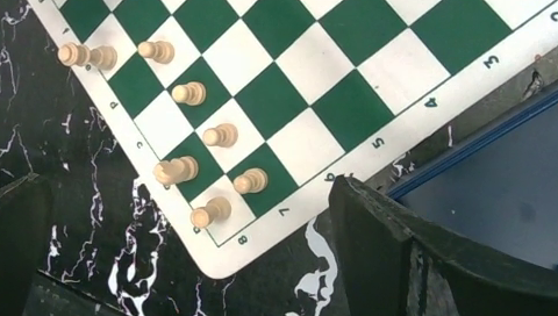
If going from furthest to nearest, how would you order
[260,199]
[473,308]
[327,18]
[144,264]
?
[144,264] → [260,199] → [327,18] → [473,308]

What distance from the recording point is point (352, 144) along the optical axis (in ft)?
1.018

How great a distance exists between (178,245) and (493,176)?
20.8 centimetres

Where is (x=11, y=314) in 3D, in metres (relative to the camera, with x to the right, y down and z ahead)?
(-0.064, 0.038, 0.115)

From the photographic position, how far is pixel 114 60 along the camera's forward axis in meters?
0.357

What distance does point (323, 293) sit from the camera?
330mm

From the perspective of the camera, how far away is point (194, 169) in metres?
0.343

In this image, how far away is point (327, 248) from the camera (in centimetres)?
32.6

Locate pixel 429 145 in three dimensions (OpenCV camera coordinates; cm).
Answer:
(8.4, -0.7, 29.7)

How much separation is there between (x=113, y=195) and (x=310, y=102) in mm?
171

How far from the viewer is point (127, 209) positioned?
1.227 feet

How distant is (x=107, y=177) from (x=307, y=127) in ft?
0.536

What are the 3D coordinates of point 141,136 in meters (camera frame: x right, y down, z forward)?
(-0.101, -0.016, 0.360)

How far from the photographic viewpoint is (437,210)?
0.980 feet

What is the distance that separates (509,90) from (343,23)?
96 mm

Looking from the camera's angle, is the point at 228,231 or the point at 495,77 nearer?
the point at 495,77

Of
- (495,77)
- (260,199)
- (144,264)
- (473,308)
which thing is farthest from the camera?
(144,264)

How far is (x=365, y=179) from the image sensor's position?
1.022 ft

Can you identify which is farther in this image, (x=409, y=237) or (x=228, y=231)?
(x=228, y=231)

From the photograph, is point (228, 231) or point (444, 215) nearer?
point (444, 215)

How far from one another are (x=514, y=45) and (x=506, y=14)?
0.056 ft

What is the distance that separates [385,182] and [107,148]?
0.670 ft

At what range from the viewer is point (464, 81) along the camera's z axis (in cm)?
28.7
